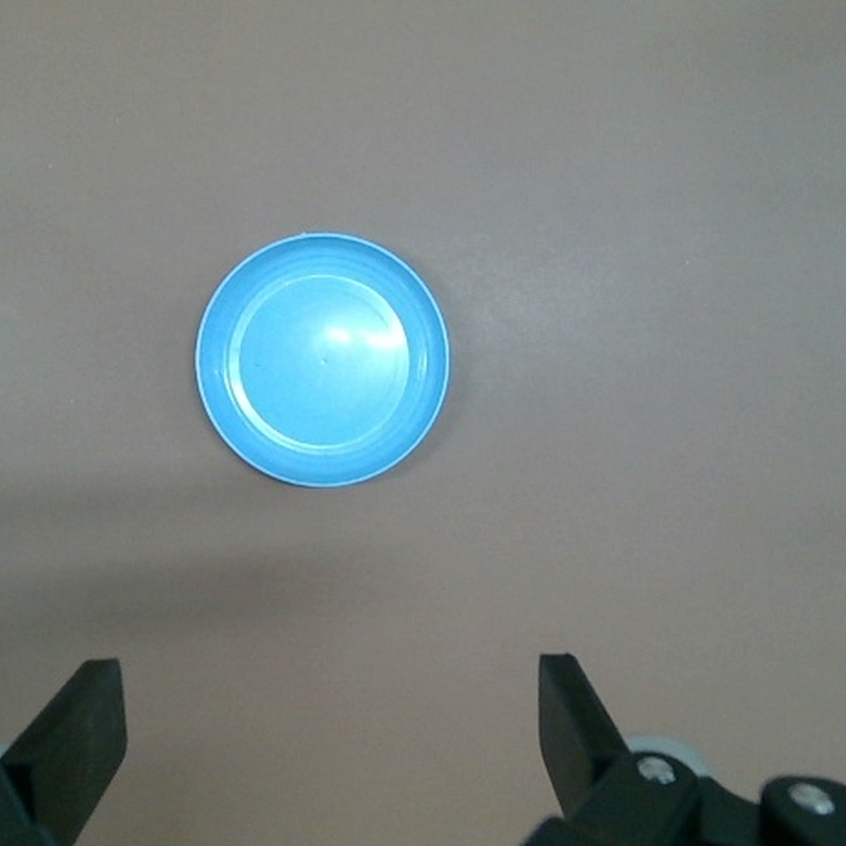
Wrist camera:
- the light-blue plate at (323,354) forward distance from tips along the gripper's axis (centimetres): 41
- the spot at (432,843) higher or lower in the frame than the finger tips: lower
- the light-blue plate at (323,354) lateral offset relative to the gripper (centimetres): left by 3
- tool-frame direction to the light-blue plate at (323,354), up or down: up
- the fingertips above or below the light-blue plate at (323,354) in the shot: below
